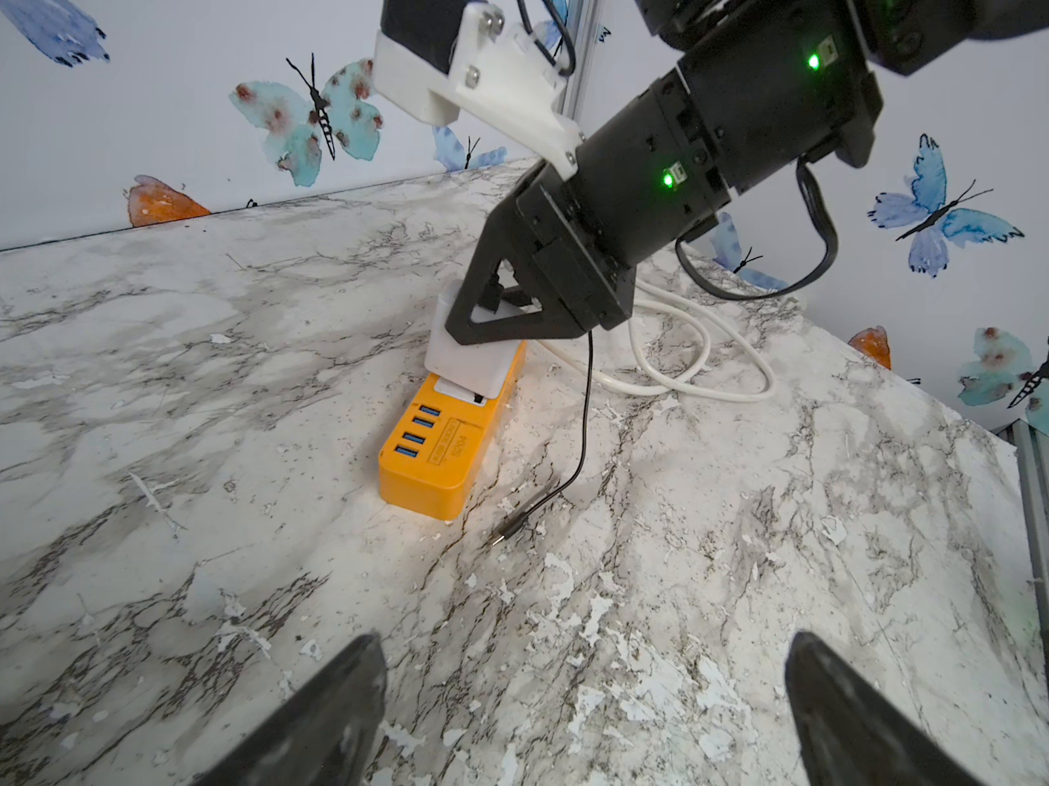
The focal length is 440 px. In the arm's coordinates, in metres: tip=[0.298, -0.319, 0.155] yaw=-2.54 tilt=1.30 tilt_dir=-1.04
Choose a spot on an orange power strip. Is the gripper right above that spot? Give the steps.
Orange power strip: at (443, 432)
Going straight down, the gripper lands at: (490, 778)
Gap right in the image ≈ -0.052 m
Gap up in the image ≈ 0.139 m
Image right, in the arm's axes = (cos(yaw), sin(yaw)) = (cos(-2.54), sin(-2.54)) = (-0.824, -0.566)
Image up, in the arm's axes = (-sin(yaw), cos(yaw)) = (0.566, -0.824)
Move = gap right * image right + gap up * image up = -0.052 * (-0.824, -0.566) + 0.139 * (0.566, -0.824) = (0.122, -0.085) m
Goal = tip + move = (0.298, -0.319) + (0.122, -0.085) = (0.420, -0.404) m
Length of the move = sqrt(0.122^2 + (-0.085)^2) = 0.149 m
Lined up (within 0.02 m)? 0.149 >= 0.02, so no
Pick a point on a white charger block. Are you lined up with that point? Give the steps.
White charger block: at (474, 367)
Going straight down, the gripper lands at: (490, 778)
Gap right in the image ≈ -0.043 m
Gap up in the image ≈ 0.165 m
Image right, in the arm's axes = (cos(yaw), sin(yaw)) = (cos(-2.54), sin(-2.54)) = (-0.824, -0.566)
Image up, in the arm's axes = (-sin(yaw), cos(yaw)) = (0.566, -0.824)
Move = gap right * image right + gap up * image up = -0.043 * (-0.824, -0.566) + 0.165 * (0.566, -0.824) = (0.129, -0.112) m
Goal = tip + move = (0.298, -0.319) + (0.129, -0.112) = (0.427, -0.431) m
Length of the move = sqrt(0.129^2 + (-0.112)^2) = 0.171 m
Lined up (within 0.02 m)? 0.171 >= 0.02, so no
